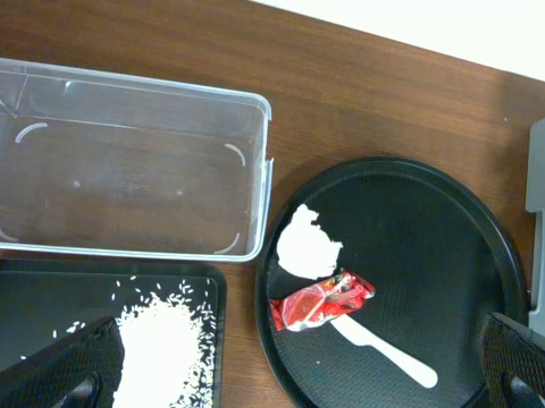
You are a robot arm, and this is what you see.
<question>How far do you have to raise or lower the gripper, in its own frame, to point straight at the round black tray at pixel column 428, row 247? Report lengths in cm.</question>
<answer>The TCP, moving up or down in the tool frame to center on the round black tray at pixel column 428, row 247, needs to go 20.6cm down.</answer>
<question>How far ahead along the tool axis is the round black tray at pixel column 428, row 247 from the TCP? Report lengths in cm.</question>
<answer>Roughly 36.1cm ahead of the tips.</answer>
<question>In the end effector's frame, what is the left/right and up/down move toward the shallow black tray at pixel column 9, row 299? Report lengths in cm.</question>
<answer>The in-plane displacement from the gripper axis to the shallow black tray at pixel column 9, row 299 amounts to 31.6cm left and 19.0cm down.</answer>
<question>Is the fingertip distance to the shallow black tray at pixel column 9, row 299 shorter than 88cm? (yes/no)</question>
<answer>Yes</answer>
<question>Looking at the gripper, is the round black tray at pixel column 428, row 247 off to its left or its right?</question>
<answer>It's right for the round black tray at pixel column 428, row 247.</answer>
